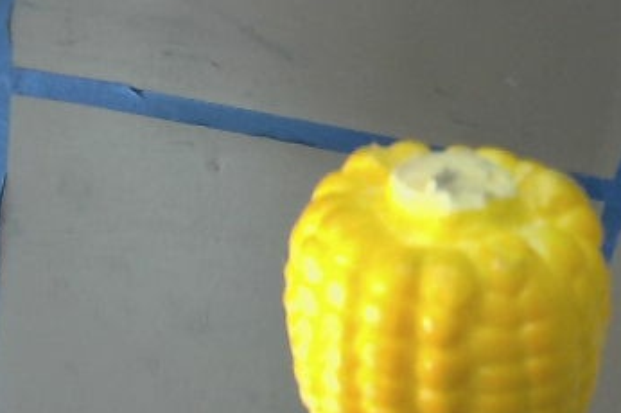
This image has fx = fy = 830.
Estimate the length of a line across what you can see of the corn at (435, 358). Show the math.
True size: about 4.5 cm
Endpoints: (293, 358), (598, 358)
Size in the image = 598 - 293 = 305 px
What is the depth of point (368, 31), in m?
0.301
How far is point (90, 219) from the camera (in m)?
0.325
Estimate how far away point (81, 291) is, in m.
0.336
